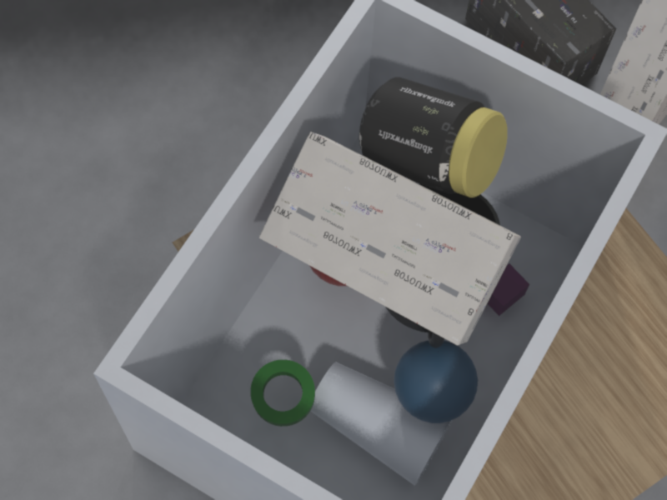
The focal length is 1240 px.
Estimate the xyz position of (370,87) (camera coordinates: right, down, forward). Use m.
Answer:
(0.033, -0.144, 1.097)

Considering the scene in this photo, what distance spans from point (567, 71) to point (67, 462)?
0.565 metres

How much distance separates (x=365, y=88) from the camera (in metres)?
1.097

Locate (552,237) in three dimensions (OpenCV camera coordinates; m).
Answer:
(0.200, -0.011, 1.134)

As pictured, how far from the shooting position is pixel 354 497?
3.405 ft

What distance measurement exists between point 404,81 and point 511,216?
0.232 meters

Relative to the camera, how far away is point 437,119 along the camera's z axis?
3.032 ft

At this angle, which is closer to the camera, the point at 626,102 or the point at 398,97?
the point at 398,97

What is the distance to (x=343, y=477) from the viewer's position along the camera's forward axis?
1.044 meters

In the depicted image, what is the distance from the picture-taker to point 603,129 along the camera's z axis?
0.956 meters

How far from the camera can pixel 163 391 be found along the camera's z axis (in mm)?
991

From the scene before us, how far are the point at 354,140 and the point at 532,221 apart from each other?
0.596 ft

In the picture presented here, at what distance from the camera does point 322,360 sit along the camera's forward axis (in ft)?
3.554

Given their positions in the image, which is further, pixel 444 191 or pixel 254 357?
pixel 254 357

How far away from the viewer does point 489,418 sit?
2.767 feet

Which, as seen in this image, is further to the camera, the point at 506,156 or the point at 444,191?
the point at 506,156

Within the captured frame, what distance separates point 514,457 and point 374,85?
345 millimetres

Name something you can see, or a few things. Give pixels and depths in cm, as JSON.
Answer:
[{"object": "block", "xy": [508, 290], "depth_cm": 108.5}]
